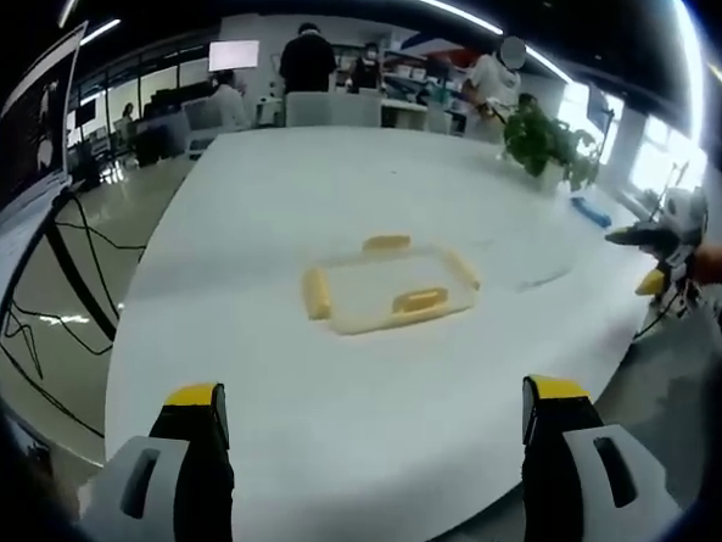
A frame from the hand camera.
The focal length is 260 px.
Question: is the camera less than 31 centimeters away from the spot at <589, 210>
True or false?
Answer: false

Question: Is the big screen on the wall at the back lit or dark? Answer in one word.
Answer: Lit

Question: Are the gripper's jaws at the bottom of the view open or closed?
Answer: The gripper is open, with its two jaws spread well apart.

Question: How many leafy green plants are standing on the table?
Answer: There is one leafy green plant on the table.

